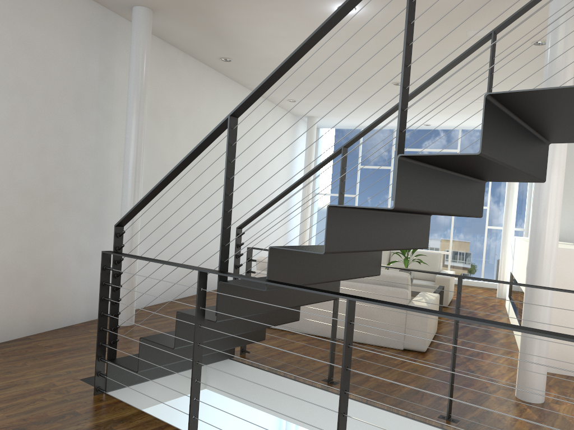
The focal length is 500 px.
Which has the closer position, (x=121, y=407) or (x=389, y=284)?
(x=121, y=407)

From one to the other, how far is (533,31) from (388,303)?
3112mm

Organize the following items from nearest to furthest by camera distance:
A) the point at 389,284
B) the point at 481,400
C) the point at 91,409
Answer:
1. the point at 91,409
2. the point at 481,400
3. the point at 389,284

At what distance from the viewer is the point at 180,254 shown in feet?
16.3

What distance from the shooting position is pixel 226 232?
2010 millimetres

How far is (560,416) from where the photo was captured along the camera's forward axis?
257cm

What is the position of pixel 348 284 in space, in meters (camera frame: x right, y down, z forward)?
(0.47, 0.43, 3.78)

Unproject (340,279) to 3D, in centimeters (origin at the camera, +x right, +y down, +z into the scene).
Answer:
(24, 24, 226)

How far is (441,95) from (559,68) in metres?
3.11

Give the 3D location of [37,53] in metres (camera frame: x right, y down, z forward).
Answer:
(-1.63, -1.14, 3.24)

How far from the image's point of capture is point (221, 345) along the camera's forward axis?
8.98 feet

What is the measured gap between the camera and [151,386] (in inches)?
118

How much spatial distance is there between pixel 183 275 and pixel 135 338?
161cm

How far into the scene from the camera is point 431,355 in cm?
355

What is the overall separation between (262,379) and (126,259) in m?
1.46

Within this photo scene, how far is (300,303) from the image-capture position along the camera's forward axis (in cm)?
245

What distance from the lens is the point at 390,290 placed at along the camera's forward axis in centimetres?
366

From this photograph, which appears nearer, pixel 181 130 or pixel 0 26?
pixel 0 26

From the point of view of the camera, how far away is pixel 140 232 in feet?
14.3

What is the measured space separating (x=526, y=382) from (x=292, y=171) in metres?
5.33

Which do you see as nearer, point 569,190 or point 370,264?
point 370,264

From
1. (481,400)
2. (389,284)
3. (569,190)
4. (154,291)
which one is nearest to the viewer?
(481,400)

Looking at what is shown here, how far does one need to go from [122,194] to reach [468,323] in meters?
3.38
